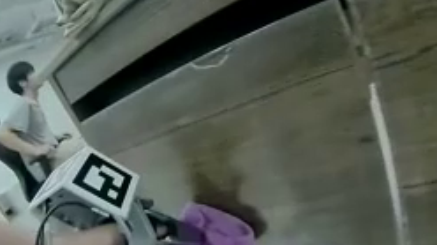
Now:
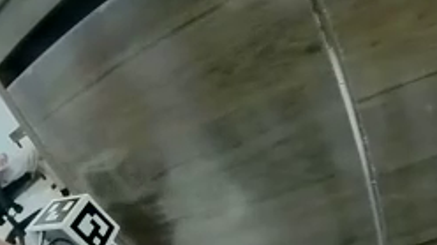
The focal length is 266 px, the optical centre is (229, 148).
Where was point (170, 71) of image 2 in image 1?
[230, 139]
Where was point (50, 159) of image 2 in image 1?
hidden
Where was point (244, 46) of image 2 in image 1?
[300, 129]
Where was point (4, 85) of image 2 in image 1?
[79, 118]
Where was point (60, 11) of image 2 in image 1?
[131, 70]
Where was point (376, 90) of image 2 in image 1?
[423, 180]
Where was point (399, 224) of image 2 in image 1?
out of view
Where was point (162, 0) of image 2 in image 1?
[227, 78]
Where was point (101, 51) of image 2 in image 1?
[168, 112]
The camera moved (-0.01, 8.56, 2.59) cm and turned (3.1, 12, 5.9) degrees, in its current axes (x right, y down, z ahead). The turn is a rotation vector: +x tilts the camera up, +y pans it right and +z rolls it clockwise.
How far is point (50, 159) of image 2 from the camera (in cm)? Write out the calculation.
Same point in image 1: hidden, so can't triangulate
Depth by eye ≈ 33.4 cm
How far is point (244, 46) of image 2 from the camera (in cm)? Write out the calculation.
Same point in image 1: (300, 129)
Lens distortion: small
Without the rotation = (300, 129) rotated by (-3.1, -12, -5.9) degrees = (241, 140)
Disparity in y = 140 - 46 = 94 px
Pixels from centre = 140 - 148 = -8 px
Depth = (focal length * move down - pixels from centre * move ahead) / disparity = (266 * 8.56 - (-8) * 2.59) / 94 = (2276.96 - (-20.72)) / 94 = 2297.68 / 94 = 24.4 cm
